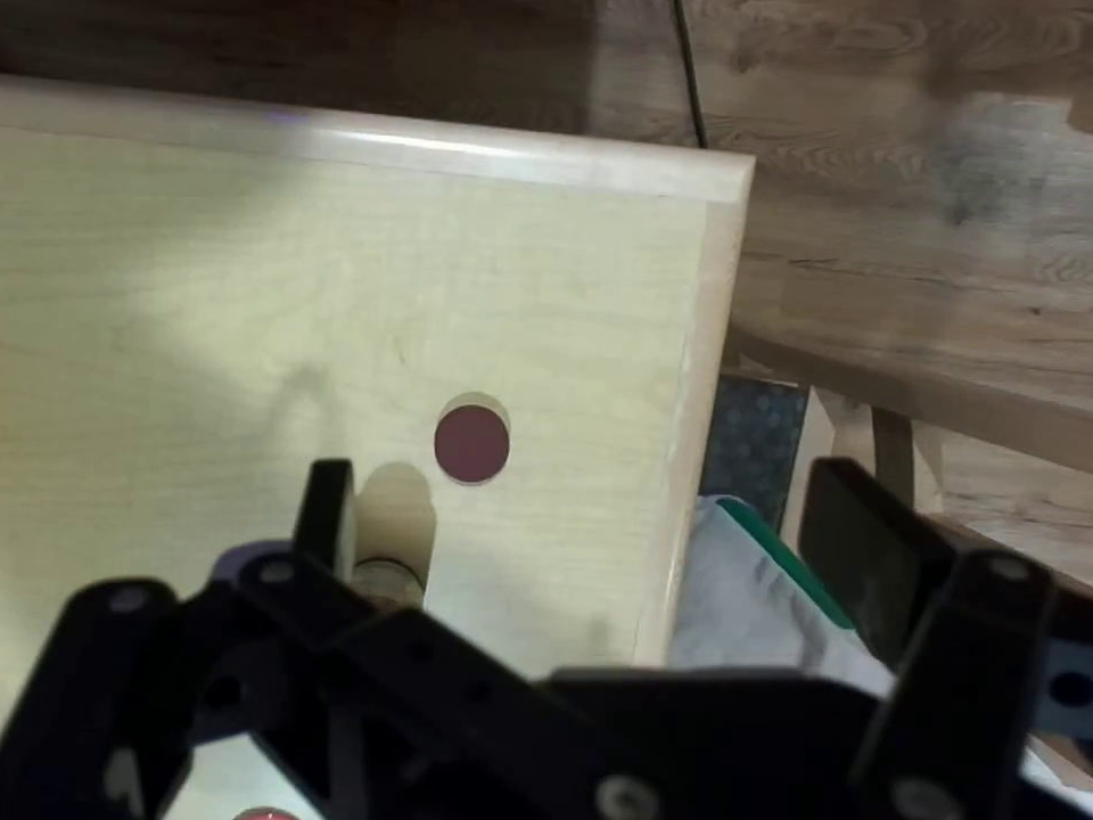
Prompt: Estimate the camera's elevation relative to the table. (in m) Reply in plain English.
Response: It's 0.438 m up.

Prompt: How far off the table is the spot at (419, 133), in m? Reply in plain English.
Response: Its height is 0.000 m.

